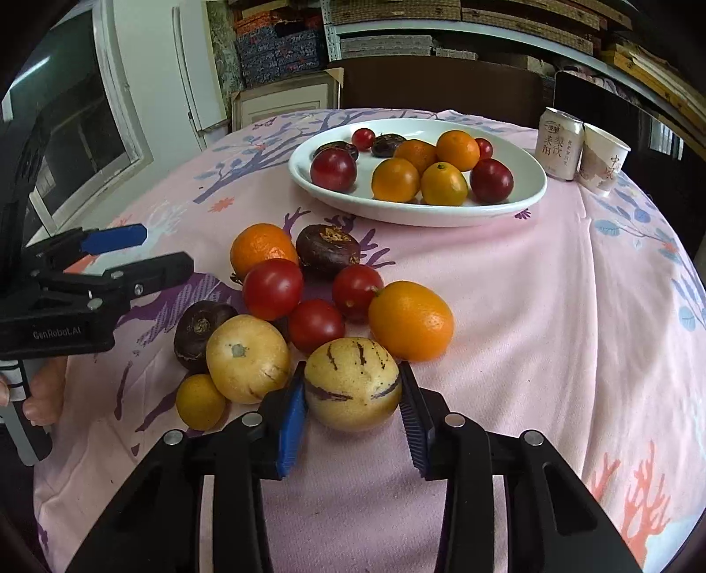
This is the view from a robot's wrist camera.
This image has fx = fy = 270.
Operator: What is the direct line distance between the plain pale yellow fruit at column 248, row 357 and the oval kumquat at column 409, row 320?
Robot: about 7.0 centimeters
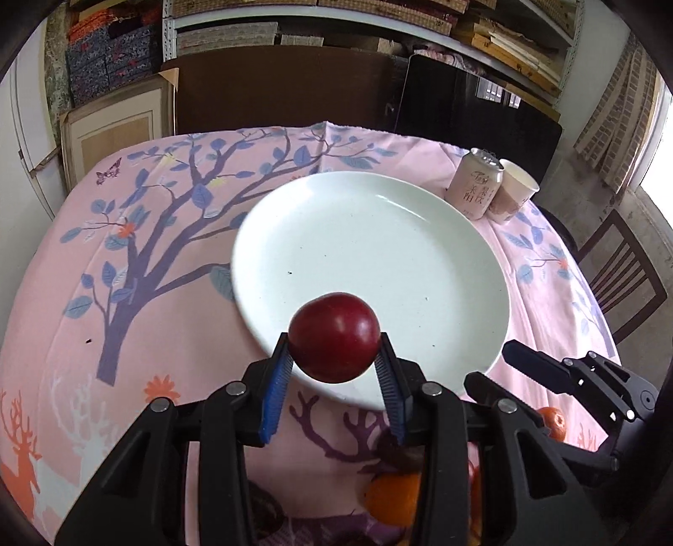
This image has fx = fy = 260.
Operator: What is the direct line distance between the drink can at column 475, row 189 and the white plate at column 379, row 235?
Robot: about 15.6 centimeters
